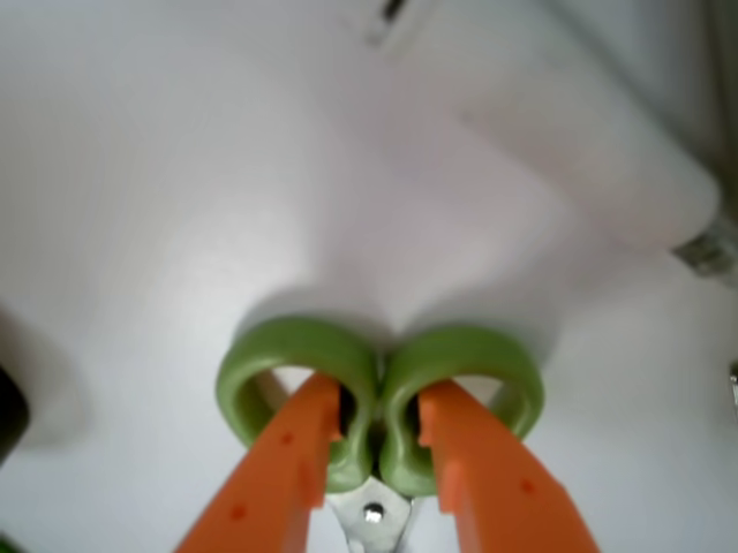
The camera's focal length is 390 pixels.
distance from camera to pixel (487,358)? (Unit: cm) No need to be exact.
Maybe 6 cm.
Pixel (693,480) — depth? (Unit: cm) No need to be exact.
8 cm, roughly.
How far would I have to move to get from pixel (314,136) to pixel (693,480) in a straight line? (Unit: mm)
Estimated: 103 mm.
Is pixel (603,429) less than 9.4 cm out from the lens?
yes
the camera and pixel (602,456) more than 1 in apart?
yes
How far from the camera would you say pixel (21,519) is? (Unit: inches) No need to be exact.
That's 4 in.
